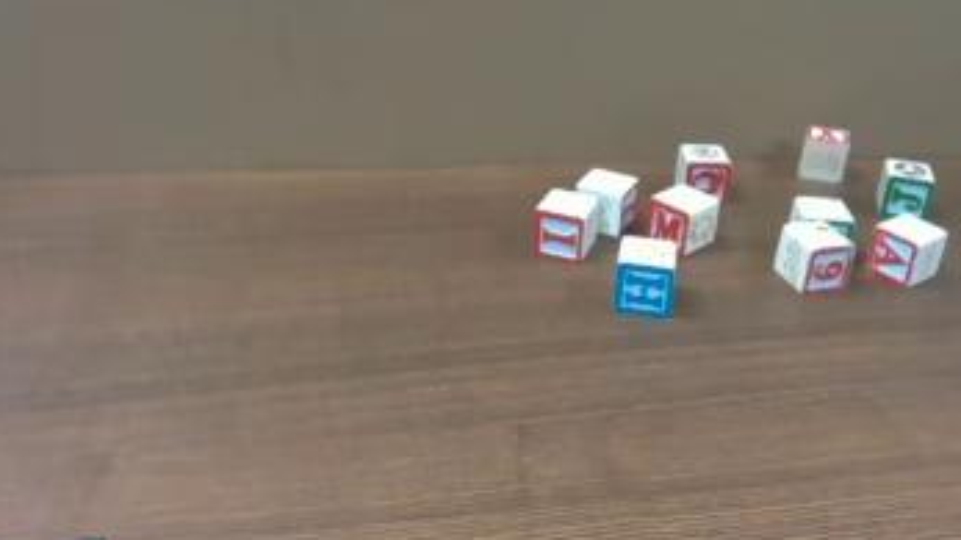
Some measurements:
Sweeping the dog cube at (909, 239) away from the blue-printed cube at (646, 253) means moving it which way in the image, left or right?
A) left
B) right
B

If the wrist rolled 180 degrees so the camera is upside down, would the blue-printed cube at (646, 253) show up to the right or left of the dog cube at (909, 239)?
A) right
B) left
A

